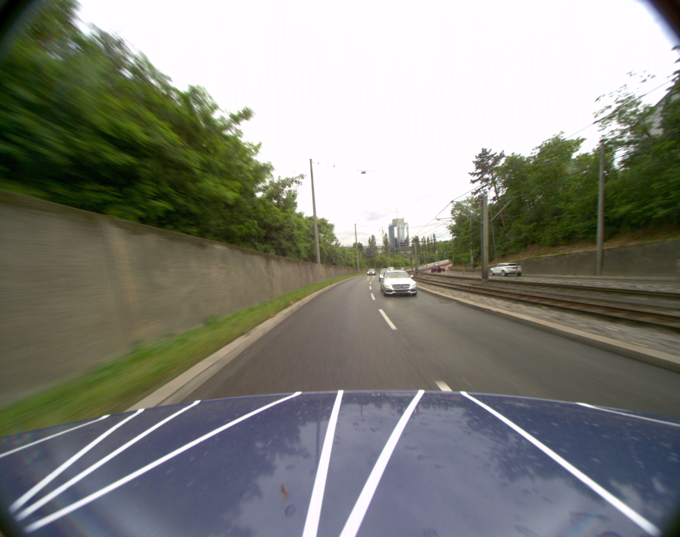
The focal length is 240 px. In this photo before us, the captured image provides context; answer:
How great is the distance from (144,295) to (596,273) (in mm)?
31691

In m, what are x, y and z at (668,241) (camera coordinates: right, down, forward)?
(22.92, -2.09, 16.74)

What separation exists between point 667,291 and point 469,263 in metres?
42.2

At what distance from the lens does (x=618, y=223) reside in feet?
73.0

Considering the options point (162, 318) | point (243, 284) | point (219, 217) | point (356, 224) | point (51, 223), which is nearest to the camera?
point (51, 223)

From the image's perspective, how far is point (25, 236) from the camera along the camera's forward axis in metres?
2.86

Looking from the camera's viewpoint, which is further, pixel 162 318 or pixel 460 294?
pixel 460 294

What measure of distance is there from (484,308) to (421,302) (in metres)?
2.92

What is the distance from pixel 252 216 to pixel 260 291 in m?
5.47

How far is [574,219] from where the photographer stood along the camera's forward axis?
1042 inches

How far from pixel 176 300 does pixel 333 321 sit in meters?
4.32

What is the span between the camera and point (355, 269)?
164ft

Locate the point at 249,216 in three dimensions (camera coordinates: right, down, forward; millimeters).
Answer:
(-5310, -3129, 13752)

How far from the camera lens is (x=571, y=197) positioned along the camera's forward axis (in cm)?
2778

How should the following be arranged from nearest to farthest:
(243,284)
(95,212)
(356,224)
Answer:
(95,212) < (243,284) < (356,224)

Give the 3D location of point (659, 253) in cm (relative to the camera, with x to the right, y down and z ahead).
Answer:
(2285, -125, 1715)

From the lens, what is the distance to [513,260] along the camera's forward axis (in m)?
34.0

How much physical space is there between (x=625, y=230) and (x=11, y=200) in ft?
115

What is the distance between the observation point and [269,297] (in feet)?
34.6

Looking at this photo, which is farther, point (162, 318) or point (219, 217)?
point (219, 217)

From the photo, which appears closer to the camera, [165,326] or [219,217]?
[165,326]

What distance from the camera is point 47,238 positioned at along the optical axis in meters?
3.07

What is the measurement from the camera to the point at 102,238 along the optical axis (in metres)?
3.79
